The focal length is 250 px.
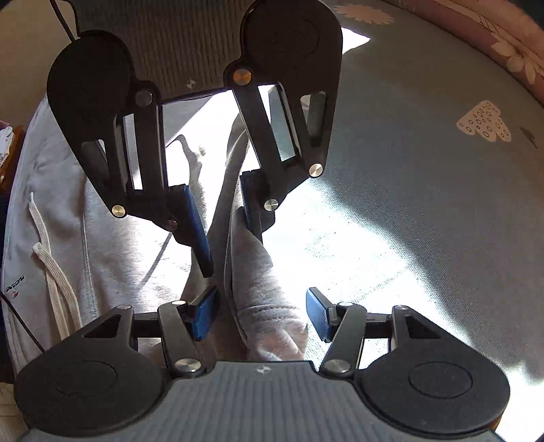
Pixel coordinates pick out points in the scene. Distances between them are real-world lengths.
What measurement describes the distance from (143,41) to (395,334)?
130 mm

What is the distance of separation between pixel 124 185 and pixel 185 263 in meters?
0.096

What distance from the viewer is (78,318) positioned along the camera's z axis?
175 millimetres

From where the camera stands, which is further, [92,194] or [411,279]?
[92,194]

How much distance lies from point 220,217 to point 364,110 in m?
0.186

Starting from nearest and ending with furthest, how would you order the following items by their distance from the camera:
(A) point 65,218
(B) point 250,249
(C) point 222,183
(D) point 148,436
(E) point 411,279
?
(D) point 148,436 → (B) point 250,249 → (E) point 411,279 → (C) point 222,183 → (A) point 65,218

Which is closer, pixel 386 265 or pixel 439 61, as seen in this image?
pixel 386 265

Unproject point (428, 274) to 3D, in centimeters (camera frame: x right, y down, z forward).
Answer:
(12.4, 3.0, 15.9)

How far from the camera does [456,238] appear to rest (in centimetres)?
16.4

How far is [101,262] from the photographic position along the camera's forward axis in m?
0.193

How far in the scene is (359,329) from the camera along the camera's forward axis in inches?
2.86

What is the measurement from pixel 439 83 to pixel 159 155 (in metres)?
0.366

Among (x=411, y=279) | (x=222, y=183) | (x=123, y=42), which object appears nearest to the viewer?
(x=123, y=42)

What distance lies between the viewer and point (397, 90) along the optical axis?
238mm

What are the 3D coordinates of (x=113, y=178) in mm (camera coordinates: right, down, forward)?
(-64, -24, 94)

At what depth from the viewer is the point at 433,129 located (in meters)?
0.209

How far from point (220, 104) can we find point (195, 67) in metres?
0.200

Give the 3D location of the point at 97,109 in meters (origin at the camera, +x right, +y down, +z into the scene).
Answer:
(-0.065, -0.049, 0.076)

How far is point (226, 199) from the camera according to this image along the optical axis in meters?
0.195

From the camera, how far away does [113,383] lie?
1.68 inches

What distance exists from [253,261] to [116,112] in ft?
0.315

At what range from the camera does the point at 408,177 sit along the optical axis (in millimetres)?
192

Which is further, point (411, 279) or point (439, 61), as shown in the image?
point (439, 61)
